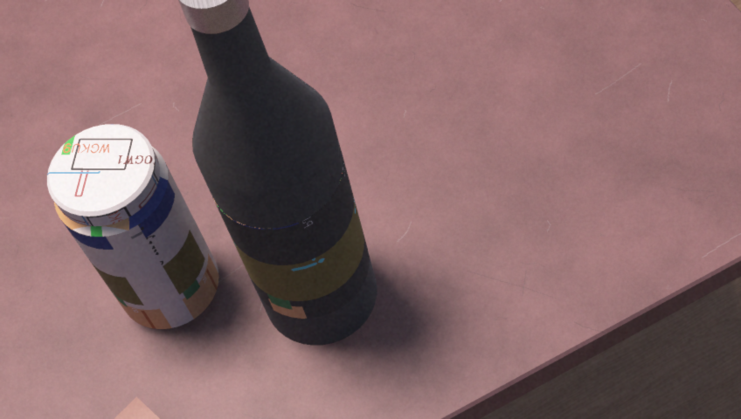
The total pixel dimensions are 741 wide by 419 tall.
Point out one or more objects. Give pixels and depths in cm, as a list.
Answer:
- jar [133, 225]: 65.0 cm

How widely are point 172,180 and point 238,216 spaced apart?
8.5cm

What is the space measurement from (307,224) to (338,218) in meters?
0.026

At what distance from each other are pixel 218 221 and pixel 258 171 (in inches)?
9.16

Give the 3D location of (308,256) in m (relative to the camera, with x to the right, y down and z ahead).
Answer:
(-0.035, 0.026, 0.643)

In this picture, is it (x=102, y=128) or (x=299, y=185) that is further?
(x=102, y=128)

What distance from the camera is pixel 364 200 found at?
2.601 ft

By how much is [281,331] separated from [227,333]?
0.039 m

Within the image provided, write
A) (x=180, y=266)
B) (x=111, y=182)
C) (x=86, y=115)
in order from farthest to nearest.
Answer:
(x=86, y=115)
(x=180, y=266)
(x=111, y=182)

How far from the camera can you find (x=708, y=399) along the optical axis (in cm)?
131.7

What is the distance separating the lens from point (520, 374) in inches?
27.95

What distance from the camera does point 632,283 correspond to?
733mm

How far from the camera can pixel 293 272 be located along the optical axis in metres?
0.655

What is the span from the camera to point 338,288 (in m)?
0.687

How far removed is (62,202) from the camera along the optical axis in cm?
64.1

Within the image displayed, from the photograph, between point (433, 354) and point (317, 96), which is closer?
point (317, 96)

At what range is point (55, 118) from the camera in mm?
869

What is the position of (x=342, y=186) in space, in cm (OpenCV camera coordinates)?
(-1.6, -1.3, 62.7)
